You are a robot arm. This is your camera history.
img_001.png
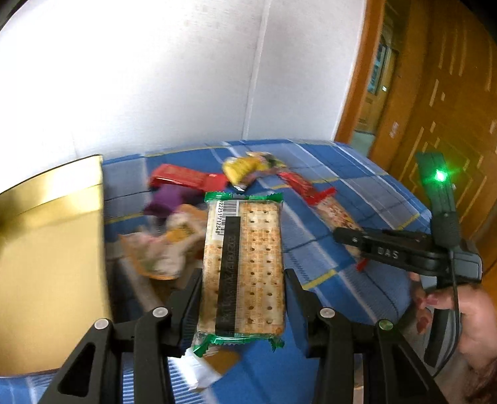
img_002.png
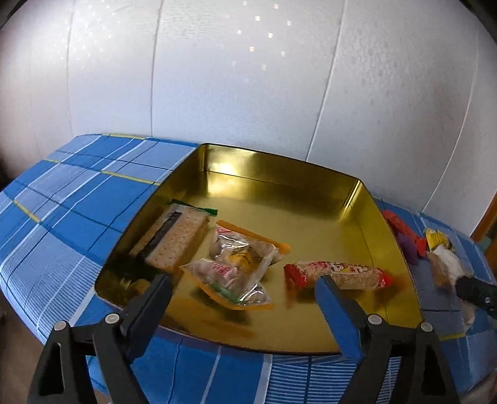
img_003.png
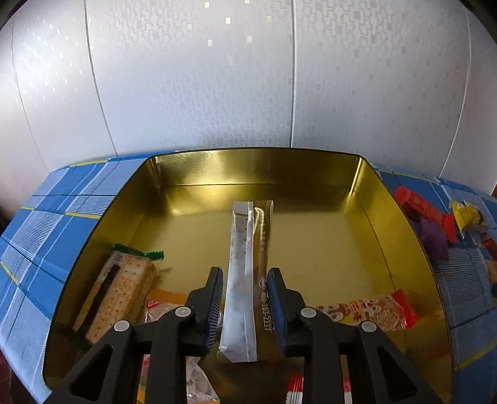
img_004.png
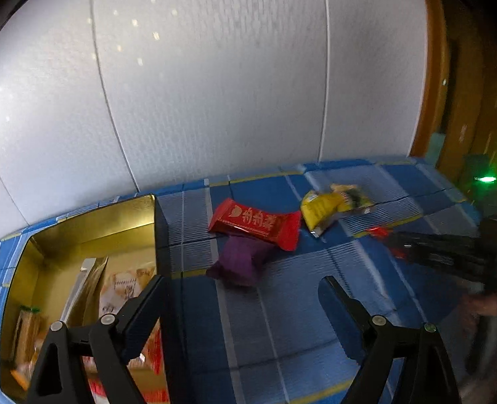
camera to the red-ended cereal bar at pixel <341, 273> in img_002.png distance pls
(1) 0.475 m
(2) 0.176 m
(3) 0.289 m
2
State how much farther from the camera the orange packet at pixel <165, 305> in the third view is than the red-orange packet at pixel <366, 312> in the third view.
0.021 m
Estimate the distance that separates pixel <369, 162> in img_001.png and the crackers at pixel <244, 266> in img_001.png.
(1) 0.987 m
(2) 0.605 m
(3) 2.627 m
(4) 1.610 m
2
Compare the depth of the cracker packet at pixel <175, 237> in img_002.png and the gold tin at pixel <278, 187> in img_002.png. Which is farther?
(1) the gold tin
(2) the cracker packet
1
